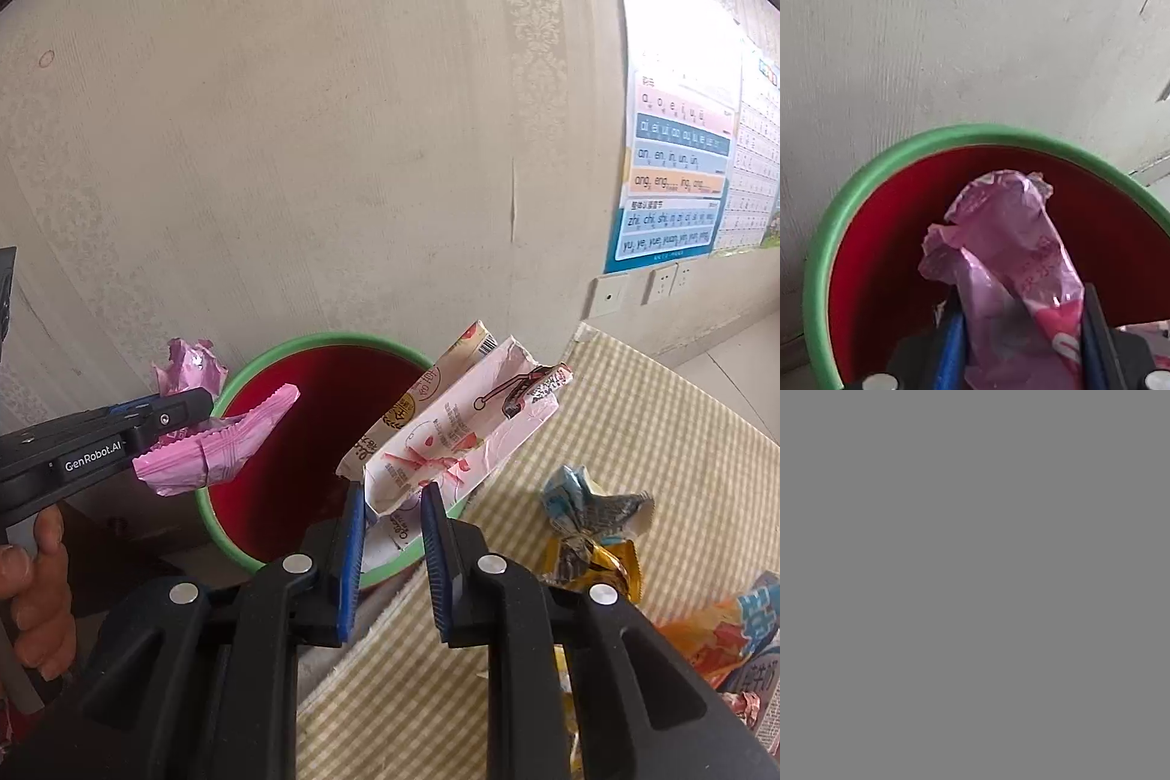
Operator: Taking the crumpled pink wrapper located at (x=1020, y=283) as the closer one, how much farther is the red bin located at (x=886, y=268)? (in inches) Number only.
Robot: 9.1
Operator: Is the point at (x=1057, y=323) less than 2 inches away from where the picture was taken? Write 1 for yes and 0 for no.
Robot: 0
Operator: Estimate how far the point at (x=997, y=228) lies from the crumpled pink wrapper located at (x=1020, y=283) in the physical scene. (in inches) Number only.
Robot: 0.6
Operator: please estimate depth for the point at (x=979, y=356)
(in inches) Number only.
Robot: 4.4
